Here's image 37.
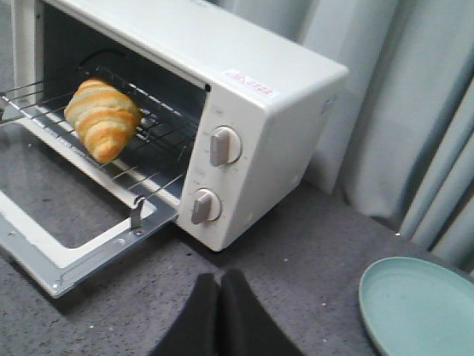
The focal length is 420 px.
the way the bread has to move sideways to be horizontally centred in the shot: right.
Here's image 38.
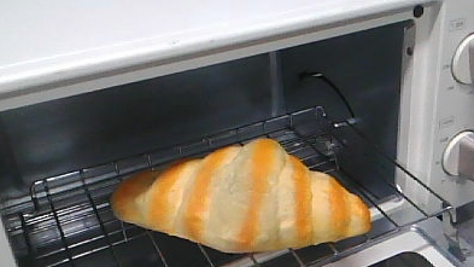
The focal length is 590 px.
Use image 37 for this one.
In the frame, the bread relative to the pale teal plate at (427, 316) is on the left.
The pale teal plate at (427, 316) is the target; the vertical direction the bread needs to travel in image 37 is down.
